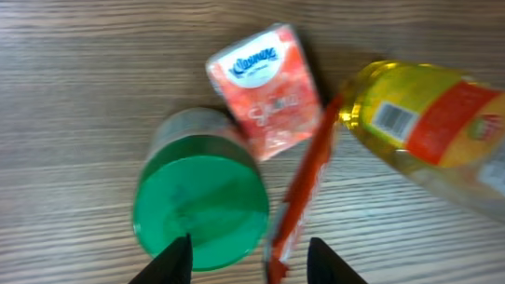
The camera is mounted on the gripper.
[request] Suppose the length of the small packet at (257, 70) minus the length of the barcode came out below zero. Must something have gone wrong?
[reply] Yes
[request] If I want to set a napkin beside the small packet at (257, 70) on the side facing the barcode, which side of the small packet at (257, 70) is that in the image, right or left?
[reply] Right
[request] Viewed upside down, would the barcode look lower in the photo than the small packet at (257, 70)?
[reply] No
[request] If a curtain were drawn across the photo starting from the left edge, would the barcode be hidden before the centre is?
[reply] No
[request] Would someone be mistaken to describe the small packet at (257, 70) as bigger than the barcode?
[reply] No
